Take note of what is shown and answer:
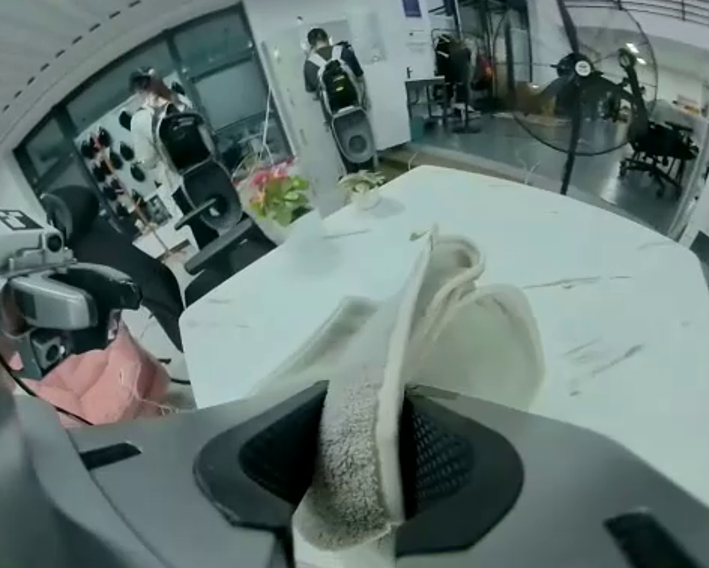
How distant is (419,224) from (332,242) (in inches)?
6.22

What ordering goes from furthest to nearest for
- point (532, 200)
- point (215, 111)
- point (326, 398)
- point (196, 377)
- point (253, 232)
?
1. point (215, 111)
2. point (253, 232)
3. point (532, 200)
4. point (196, 377)
5. point (326, 398)

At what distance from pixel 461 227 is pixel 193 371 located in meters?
0.46

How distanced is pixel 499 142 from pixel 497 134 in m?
0.42

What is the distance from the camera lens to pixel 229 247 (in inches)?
23.42

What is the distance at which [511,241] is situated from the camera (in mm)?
303

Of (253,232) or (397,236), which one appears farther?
(253,232)

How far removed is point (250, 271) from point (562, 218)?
0.58 meters

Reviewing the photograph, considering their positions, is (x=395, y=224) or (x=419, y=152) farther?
(x=419, y=152)

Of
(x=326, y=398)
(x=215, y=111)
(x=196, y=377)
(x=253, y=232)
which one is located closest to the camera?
(x=326, y=398)

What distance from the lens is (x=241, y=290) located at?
36.1cm

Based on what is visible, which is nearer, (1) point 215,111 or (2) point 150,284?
(2) point 150,284

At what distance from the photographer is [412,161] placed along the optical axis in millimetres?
2213

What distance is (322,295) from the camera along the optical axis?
313 mm

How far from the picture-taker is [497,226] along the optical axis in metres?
0.33

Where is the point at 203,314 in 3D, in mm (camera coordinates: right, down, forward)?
(-251, 53, 338)

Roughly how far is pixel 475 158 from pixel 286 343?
233.3 centimetres

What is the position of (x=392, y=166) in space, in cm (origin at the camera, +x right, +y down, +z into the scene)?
(44.6, -138.7, 244.3)

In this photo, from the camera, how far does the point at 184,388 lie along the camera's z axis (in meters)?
1.09

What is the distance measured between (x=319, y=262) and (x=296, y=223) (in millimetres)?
73

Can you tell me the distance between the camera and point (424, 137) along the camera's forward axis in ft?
8.53

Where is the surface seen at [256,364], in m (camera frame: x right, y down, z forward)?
(-0.118, 0.097, 0.254)

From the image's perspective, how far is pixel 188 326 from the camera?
0.32 m
